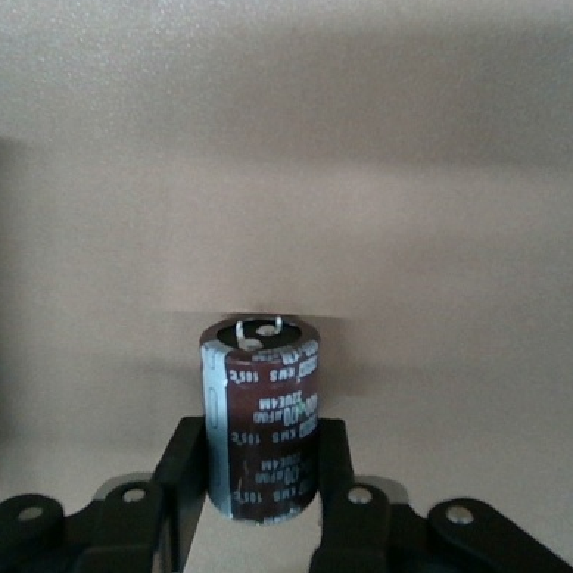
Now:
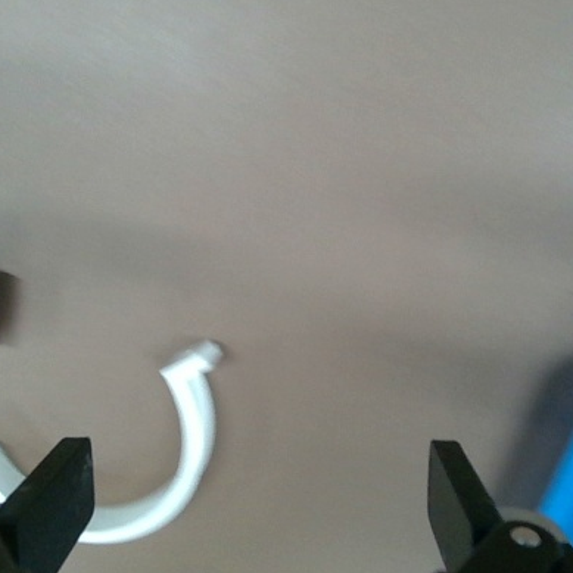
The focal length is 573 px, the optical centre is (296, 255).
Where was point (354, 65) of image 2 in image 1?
out of view
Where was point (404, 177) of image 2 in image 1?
out of view
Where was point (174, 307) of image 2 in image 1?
out of view
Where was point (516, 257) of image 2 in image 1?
out of view
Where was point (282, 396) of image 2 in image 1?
out of view
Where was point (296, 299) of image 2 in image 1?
out of view
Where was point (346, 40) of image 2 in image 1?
out of view
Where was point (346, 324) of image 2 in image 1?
out of view
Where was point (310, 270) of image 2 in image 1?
out of view
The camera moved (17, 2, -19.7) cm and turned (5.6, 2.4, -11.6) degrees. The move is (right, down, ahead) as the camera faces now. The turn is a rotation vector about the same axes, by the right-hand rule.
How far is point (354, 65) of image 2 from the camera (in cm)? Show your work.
In image 1: out of view, so can't triangulate
Depth by eye ~ 30.0 cm
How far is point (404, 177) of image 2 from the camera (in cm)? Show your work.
In image 1: out of view, so can't triangulate
Depth by eye ~ 31.0 cm
